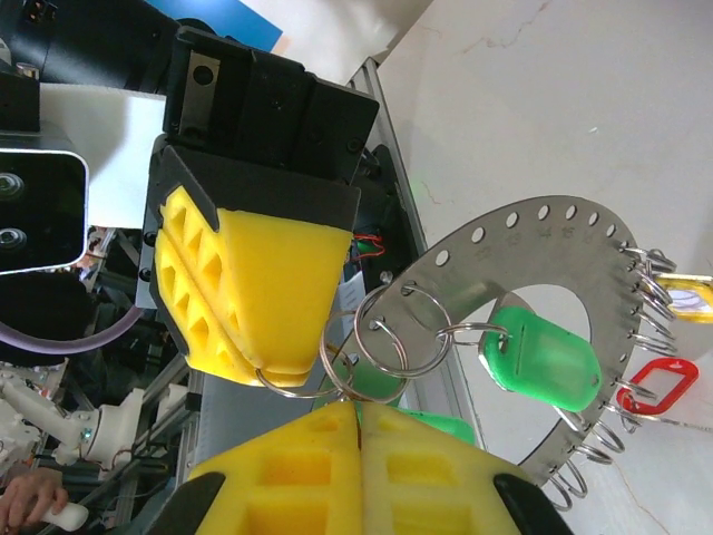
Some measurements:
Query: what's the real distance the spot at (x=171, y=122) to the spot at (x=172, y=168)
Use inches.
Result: The distance is about 1.4 in.
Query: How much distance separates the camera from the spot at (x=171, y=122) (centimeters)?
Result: 14.6 cm from the camera.
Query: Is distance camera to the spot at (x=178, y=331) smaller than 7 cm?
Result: Nope
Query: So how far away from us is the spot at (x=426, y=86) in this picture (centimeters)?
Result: The camera is 51.3 cm from the spot at (x=426, y=86).
